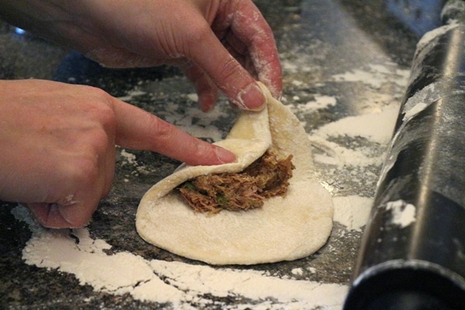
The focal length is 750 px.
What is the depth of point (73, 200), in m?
0.405
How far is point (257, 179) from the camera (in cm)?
45.6
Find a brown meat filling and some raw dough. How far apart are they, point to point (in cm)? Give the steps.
Brown meat filling: pixel (239, 186), depth ≈ 44.7 cm
Raw dough: pixel (247, 227), depth ≈ 44.1 cm
Gap in the image plane ≈ 2.4 cm
Depth gap = 44.7 − 44.1 = 0.6 cm
Straight-line distance = √(gap in the image plane² + depth gap²) = √(2.4² + 0.6²) = 2.5 cm
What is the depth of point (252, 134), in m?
0.474
